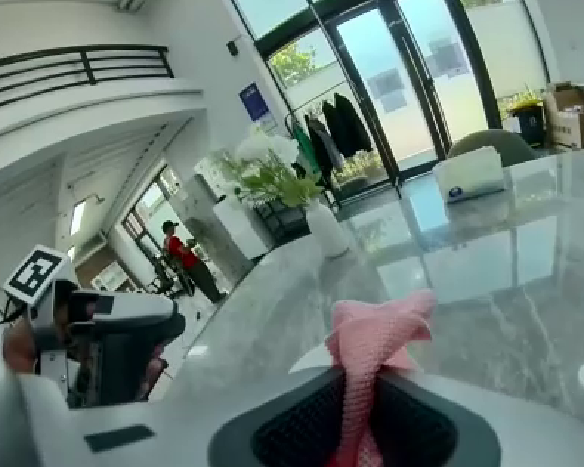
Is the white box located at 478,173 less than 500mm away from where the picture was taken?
Yes.
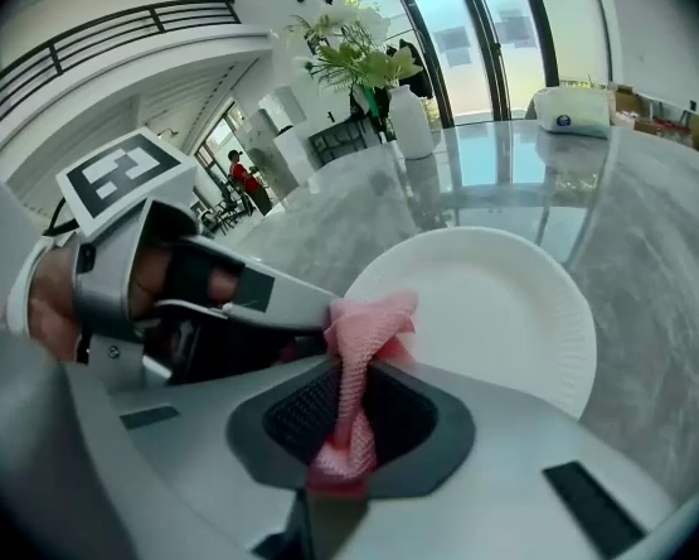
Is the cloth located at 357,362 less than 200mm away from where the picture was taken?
Yes.
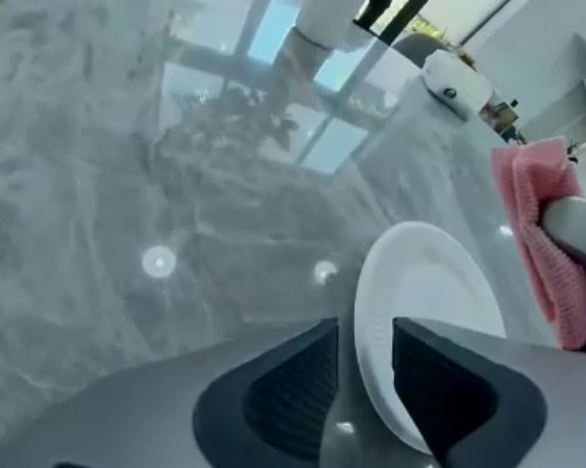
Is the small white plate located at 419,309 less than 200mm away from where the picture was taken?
Yes.
